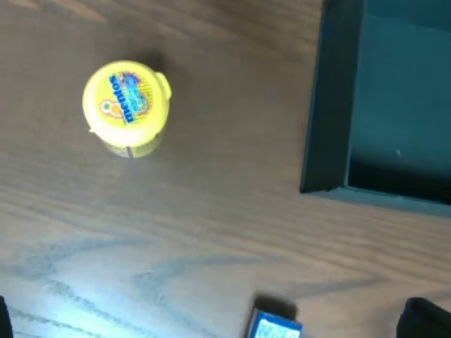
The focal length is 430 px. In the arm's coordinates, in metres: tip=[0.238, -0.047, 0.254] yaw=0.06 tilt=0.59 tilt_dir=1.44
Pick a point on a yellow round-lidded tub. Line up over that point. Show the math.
Yellow round-lidded tub: at (128, 90)
Going straight down, the gripper lands at: (156, 248)
Error right in the image: about -0.024 m
Error up in the image: about 0.106 m
Image right, in the arm's axes = (cos(yaw), sin(yaw)) = (cos(0.06), sin(0.06)) = (0.998, 0.060)
Image up, in the arm's axes = (-sin(yaw), cos(yaw)) = (-0.060, 0.998)
Move = error right * image right + error up * image up = -0.024 * (0.998, 0.060) + 0.106 * (-0.060, 0.998) = (-0.030, 0.104) m
Goal = tip + move = (0.238, -0.047) + (-0.030, 0.104) = (0.208, 0.057) m
Distance to move = sqrt((-0.030)^2 + 0.104^2) = 0.108 m
Already lined up (within 0.02 m)? 0.108 >= 0.02, so no
